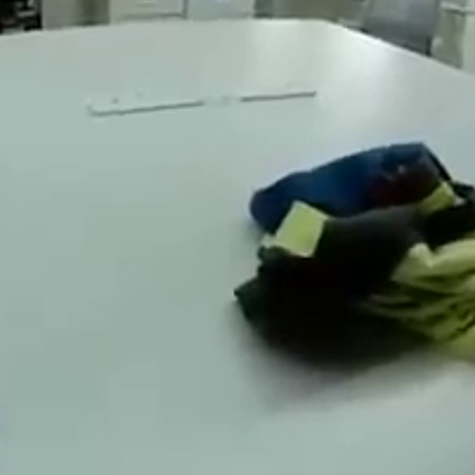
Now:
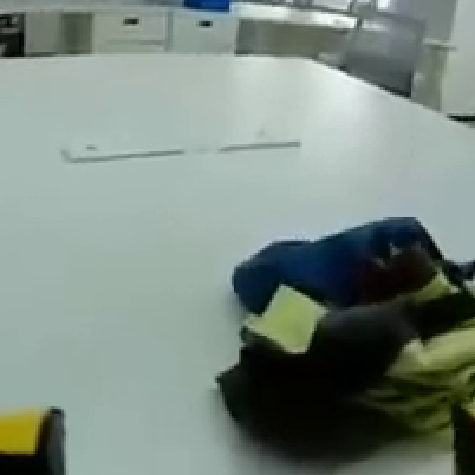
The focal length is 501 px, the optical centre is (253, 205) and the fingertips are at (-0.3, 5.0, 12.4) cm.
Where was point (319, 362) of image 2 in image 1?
[326, 265]
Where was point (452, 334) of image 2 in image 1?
[459, 242]
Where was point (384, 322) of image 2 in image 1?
[389, 228]
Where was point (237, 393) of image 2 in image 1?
[255, 303]
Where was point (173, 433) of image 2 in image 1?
[191, 349]
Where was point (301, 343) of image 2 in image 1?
[309, 248]
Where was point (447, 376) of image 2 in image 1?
[455, 282]
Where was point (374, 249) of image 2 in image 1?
[383, 168]
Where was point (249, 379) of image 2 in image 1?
[268, 292]
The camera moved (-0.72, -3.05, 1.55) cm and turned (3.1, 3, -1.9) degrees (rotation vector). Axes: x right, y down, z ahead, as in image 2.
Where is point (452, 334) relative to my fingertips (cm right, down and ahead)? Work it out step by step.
Same point in image 1: (459, 242)
Lens distortion: too large to triangulate
Depth by eye ~ 24.6 cm
Right of the camera ~ 10.6 cm
Down from the camera ~ 6.9 cm
Offset = (right, down, depth) - fingertips = (10.6, 6.9, 24.6) - (-0.3, 5.0, 12.4) = (10.9, 1.9, 12.2) cm
Between the fingers? no
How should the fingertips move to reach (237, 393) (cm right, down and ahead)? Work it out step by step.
Same point in image 1: (255, 303)
Lens distortion: too large to triangulate
Depth by eye ~ 24.3 cm
Right of the camera ~ -0.8 cm
Down from the camera ~ 9.6 cm
Offset = (right, down, depth) - fingertips = (-0.8, 9.6, 24.3) - (-0.3, 5.0, 12.4) = (-0.5, 4.6, 11.9) cm
Between the fingers? no
